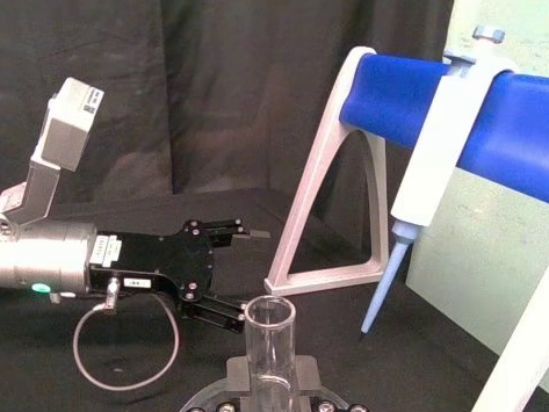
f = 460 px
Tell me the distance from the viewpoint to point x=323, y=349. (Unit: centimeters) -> 46.1 cm
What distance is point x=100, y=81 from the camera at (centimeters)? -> 69.2 cm
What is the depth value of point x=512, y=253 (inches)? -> 31.1 in
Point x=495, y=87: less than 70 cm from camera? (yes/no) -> yes
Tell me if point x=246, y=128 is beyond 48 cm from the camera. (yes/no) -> yes
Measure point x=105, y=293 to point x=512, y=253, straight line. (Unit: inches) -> 27.0 in
